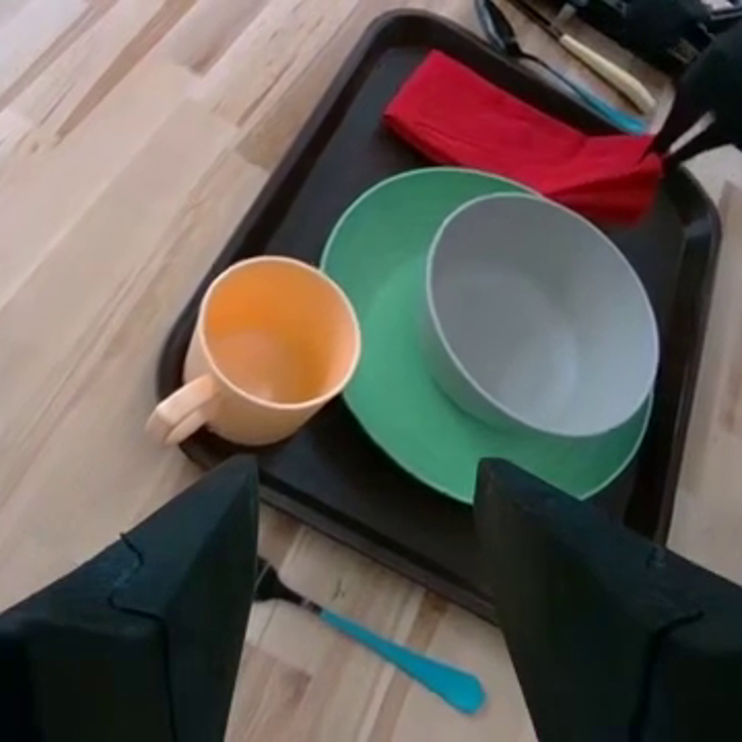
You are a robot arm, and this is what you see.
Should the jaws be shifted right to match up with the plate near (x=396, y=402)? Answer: yes
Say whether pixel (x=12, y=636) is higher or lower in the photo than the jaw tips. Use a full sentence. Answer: In the photo, pixel (x=12, y=636) appears lower than the jaw tips.
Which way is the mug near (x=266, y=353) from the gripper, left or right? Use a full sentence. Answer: To grasp the mug near (x=266, y=353), the jaws have to slide left.
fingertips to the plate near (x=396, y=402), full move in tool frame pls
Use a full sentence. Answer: In the end effector's own frame, reaching the plate near (x=396, y=402) takes a move of 43 mm right, 114 mm down and 318 mm forward.
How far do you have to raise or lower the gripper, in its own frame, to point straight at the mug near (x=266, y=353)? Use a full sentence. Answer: In the gripper's own frame, the vertical correction needed to align with the mug near (x=266, y=353) is 75 mm down.
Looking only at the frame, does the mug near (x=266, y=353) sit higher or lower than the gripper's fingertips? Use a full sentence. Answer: In the frame, the mug near (x=266, y=353) appears higher than the gripper's fingertips.
